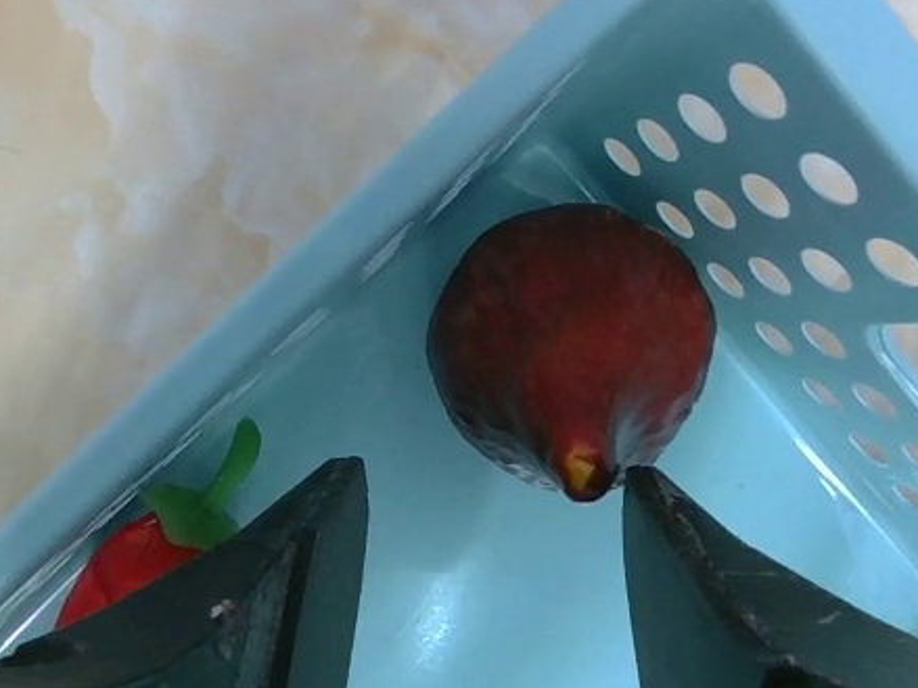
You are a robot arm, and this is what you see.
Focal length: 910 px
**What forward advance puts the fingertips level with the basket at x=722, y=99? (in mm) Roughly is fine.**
Roughly 25mm ahead of the tips.

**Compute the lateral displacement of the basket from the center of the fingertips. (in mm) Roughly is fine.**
32mm to the right.

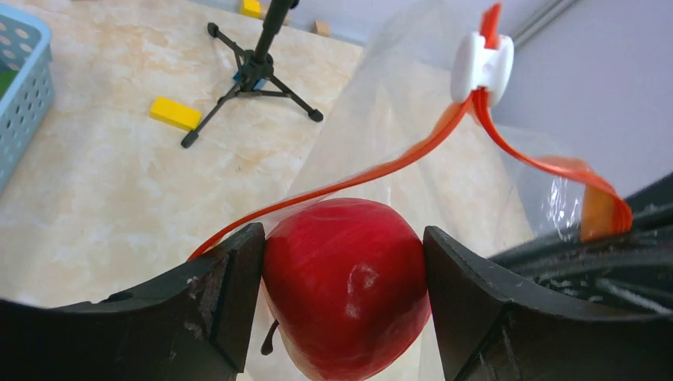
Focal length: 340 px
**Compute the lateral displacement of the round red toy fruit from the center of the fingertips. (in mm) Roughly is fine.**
1mm to the right.

